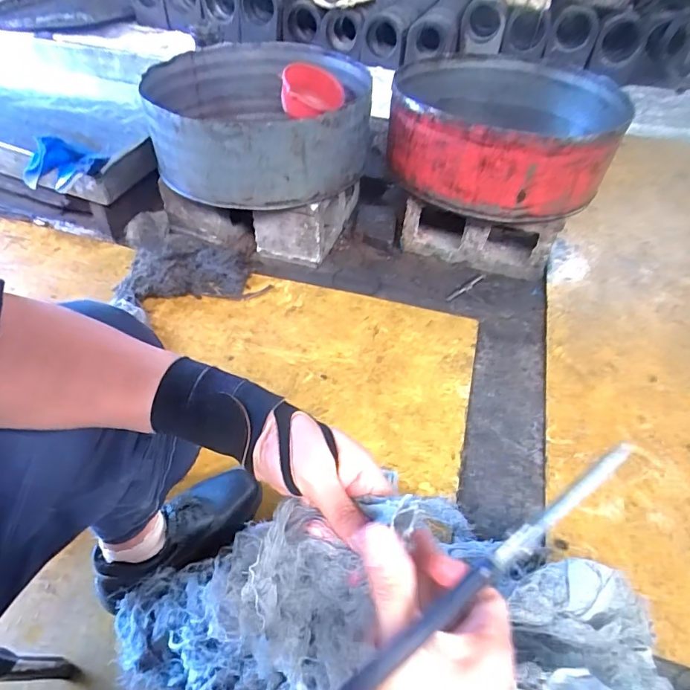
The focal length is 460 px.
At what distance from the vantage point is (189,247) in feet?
3.98

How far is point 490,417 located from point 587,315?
0.41 m

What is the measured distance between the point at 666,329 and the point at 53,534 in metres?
1.24

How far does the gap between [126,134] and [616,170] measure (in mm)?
1638

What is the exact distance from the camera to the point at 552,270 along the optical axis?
117.8cm

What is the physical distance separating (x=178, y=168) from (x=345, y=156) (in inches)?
15.29

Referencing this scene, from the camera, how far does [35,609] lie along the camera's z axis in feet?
2.13

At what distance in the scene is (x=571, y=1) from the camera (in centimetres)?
206.0

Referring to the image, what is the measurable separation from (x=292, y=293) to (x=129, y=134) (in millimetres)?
823

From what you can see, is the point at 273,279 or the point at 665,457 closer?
the point at 665,457

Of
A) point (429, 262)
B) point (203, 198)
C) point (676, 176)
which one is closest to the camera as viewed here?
point (203, 198)

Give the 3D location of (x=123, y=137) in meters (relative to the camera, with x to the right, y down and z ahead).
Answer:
(-0.684, -0.643, 1.410)

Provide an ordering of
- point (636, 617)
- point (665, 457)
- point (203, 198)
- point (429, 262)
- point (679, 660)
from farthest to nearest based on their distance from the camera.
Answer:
point (429, 262) > point (203, 198) > point (665, 457) > point (679, 660) > point (636, 617)

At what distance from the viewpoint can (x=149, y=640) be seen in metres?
0.60

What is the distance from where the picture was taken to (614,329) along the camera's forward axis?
105.8 centimetres

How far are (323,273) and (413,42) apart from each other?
1585 mm

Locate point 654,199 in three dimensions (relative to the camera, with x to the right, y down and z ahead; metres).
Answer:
(1.018, -0.478, 1.499)

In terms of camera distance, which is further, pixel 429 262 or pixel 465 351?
pixel 429 262

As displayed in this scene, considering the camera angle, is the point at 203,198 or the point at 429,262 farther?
the point at 429,262

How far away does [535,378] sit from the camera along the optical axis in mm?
962

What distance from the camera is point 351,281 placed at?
3.888 feet

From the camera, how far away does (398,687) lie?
19.7cm

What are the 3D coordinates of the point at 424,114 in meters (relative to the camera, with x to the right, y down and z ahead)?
(0.171, -0.498, 0.984)
